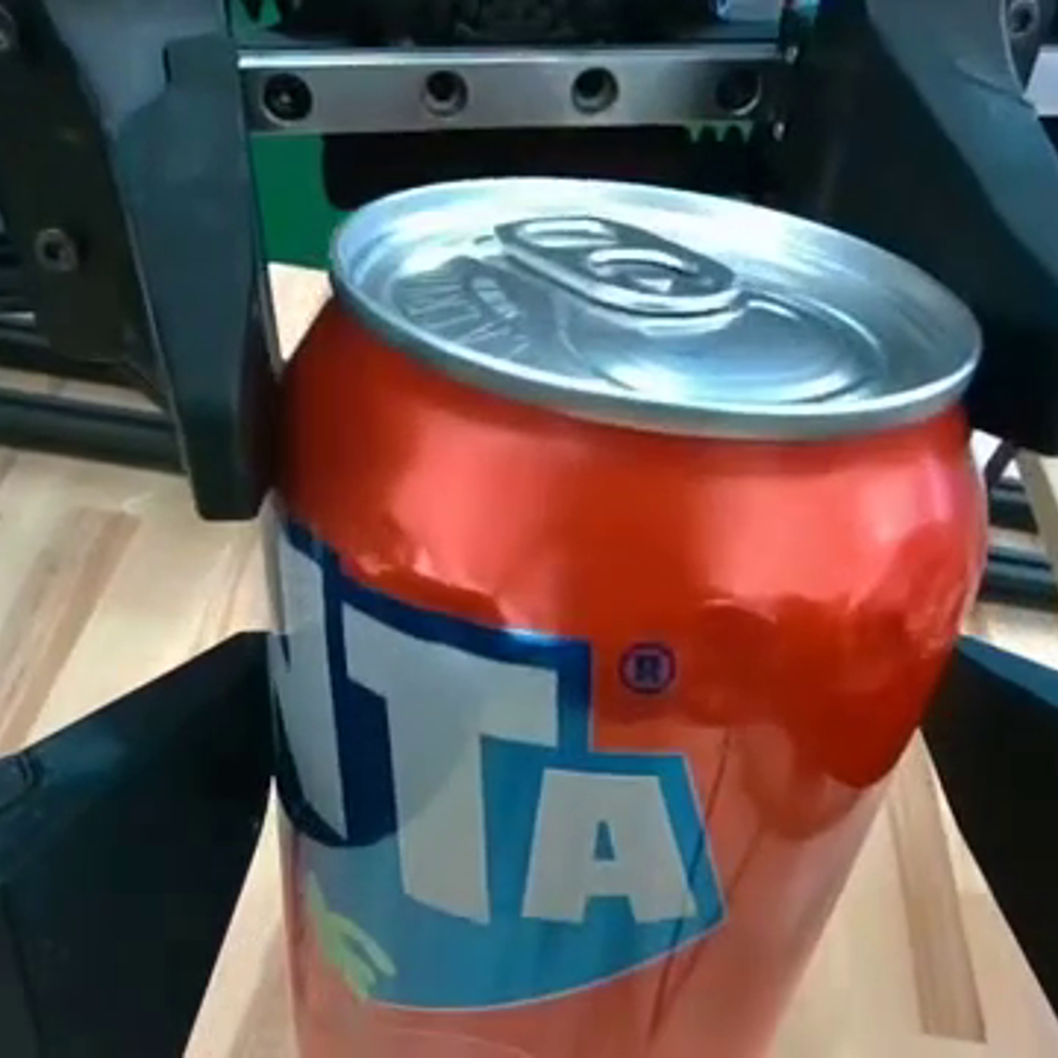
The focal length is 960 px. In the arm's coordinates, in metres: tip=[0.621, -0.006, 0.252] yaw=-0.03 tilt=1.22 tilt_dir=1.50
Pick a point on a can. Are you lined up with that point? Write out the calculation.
Can: at (630, 512)
Going straight down, the gripper lands at: (628, 681)
Error right in the image ≈ -0.009 m
Error up in the image ≈ -0.020 m (as if seen from straight overhead; perspective puts the point's pixel above the landing spot)
Image right, in the arm's axes = (cos(yaw), sin(yaw)) = (cos(-0.03), sin(-0.03)) = (1.000, -0.030)
Image up, in the arm's axes = (-sin(yaw), cos(yaw)) = (0.030, 1.000)
Move = error right · image right + error up · image up = -0.009 · (1.000, -0.030) + (-0.020) · (0.030, 1.000) = (-0.010, -0.020) m
New position = tip + move = (0.621, -0.006) + (-0.010, -0.020) = (0.611, -0.026) m
Distance to move = √((-0.010)² + (-0.020)²) = 0.022 m
Lined up (within 0.02 m)? 0.022 ≥ 0.02, so no
